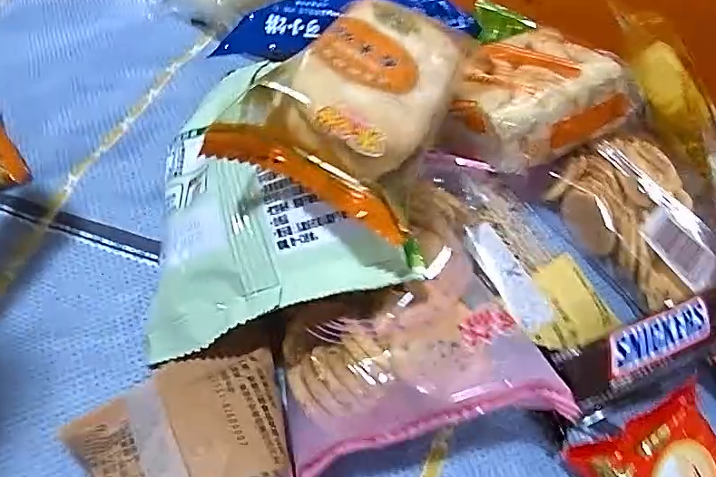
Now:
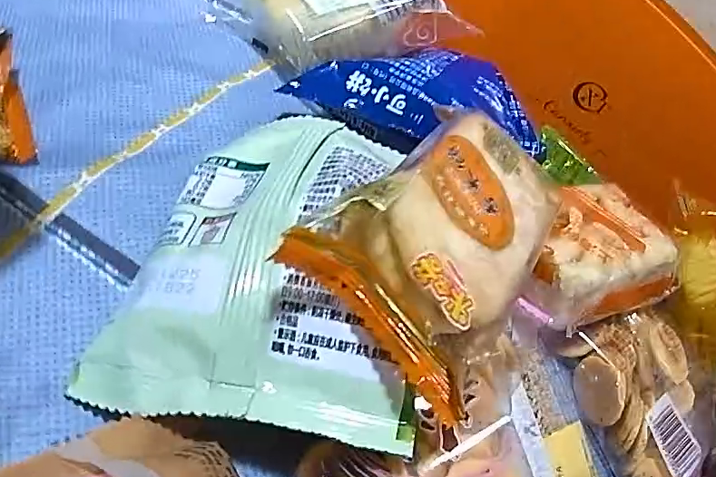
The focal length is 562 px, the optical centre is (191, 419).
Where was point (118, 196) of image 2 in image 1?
[106, 185]
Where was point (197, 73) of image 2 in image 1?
[149, 64]
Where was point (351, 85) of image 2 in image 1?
[269, 28]
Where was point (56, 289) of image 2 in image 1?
[68, 269]
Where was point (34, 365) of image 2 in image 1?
[61, 330]
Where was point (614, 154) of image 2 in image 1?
[559, 3]
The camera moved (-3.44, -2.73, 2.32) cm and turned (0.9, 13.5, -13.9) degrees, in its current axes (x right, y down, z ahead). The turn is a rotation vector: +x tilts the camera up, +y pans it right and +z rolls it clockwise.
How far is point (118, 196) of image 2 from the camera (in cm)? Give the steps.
In image 1: (106, 185)
Lens distortion: too large to triangulate
Depth ~ 16.9 cm
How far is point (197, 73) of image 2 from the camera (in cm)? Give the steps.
In image 1: (149, 64)
Lens distortion: too large to triangulate
Depth ~ 19.9 cm
